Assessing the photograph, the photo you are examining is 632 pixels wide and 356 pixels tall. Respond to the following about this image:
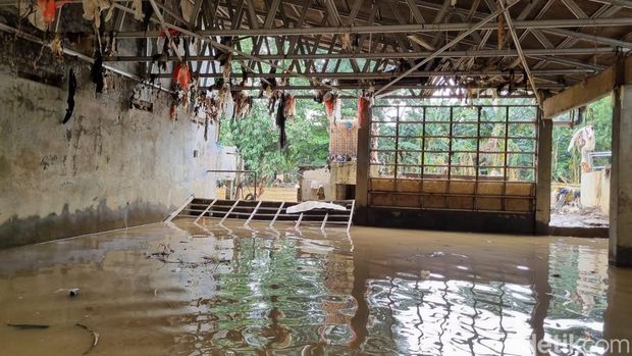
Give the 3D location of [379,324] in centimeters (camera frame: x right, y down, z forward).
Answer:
(54, 124, 387)

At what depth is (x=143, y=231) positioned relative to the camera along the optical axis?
10.4m

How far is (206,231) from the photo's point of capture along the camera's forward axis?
10.7 metres

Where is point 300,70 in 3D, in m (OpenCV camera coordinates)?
(-0.36, -2.47, 10.53)

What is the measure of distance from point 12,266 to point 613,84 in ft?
31.6

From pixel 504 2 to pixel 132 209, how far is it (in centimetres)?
928

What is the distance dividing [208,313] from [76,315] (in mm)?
1115

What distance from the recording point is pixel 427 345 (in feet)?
11.2

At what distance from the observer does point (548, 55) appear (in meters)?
7.88

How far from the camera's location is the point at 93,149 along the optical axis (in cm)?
963

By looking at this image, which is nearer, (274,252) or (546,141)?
(274,252)

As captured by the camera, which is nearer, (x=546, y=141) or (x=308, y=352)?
(x=308, y=352)

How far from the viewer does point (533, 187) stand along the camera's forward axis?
41.7 ft

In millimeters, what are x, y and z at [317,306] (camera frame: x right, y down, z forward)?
(15, 1238, 4402)

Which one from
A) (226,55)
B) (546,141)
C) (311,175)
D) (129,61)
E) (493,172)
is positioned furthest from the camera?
(311,175)

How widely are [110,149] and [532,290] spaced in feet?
29.1

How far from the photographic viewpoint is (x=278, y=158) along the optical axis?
25.4 meters

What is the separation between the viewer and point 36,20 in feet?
23.2

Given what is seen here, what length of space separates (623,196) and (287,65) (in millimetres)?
7940

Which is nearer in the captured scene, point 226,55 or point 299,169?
point 226,55

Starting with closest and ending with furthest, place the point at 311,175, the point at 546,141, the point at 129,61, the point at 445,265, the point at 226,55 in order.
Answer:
the point at 445,265, the point at 226,55, the point at 129,61, the point at 546,141, the point at 311,175

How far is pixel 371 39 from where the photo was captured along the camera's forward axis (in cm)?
998

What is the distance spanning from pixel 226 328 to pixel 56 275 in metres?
3.03
